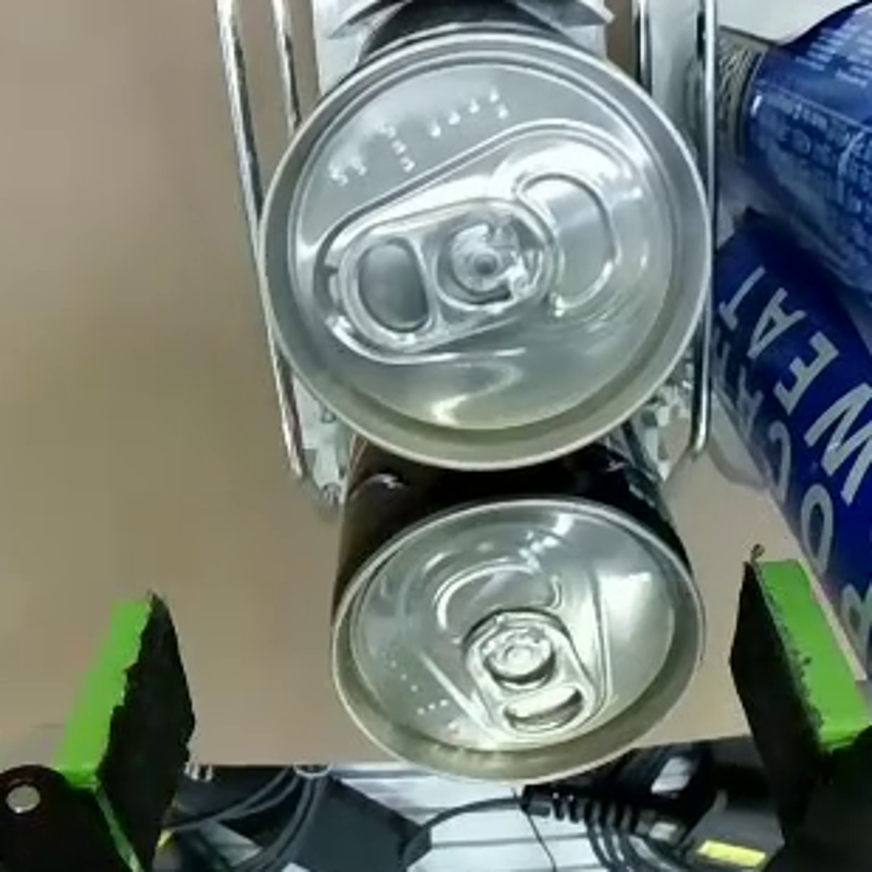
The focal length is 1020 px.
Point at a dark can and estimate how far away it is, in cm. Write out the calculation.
Pixel: (515, 608)
Edges: (334, 617), (698, 601)
Apparent size = √((698 - 334)² + (617 - 601)²) = 364 px
Actual size ≈ 5.0 cm
Distance from the camera = focal length · actual size / apparent size = 1020 · 5.0 / 364 = 14.0 cm
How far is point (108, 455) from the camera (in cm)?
27.1
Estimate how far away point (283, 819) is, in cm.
48.8
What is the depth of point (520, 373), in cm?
12.1
